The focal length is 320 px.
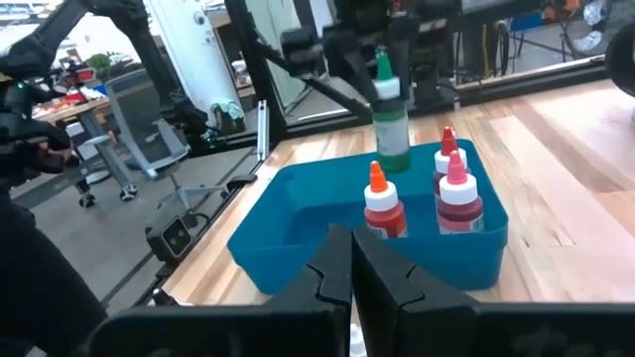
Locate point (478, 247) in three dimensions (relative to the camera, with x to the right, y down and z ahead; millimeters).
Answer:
(123, 51, 247)

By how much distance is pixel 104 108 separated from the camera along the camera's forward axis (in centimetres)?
326.3

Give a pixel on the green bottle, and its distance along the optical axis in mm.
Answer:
[391, 118], 323 mm

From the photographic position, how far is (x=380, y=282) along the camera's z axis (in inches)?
2.71

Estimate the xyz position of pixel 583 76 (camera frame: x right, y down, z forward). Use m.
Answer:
(0.515, -0.202, 0.619)

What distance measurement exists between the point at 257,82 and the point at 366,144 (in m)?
0.309

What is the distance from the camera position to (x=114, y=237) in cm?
258.0

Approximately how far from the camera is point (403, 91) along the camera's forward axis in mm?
314

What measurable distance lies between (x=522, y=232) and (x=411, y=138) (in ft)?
1.055

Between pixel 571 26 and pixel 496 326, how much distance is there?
14.582 ft

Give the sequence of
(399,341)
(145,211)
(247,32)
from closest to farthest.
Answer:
1. (399,341)
2. (247,32)
3. (145,211)

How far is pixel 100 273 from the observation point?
7.003ft

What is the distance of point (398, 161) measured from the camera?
1.125 ft

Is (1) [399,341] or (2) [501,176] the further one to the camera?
(2) [501,176]

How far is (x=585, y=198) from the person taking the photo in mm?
339

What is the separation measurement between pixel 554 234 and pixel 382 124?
197 millimetres

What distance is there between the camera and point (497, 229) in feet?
0.838

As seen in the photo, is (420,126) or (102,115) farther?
(102,115)
